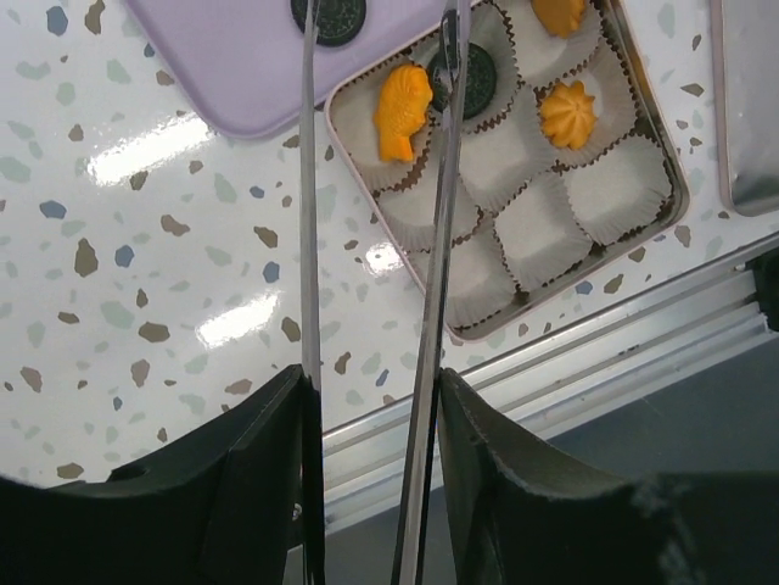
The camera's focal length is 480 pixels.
If the gripper must avoid moving toward the orange cookie seen at (569, 118), should it shift right or left in the camera image?
[A] left
[B] right
Answer: [A] left
If the next step is grabbing the orange cookie seen at (569, 118), which way, right or left in the camera image, should the gripper head?
[A] left
[B] right
Answer: [B] right
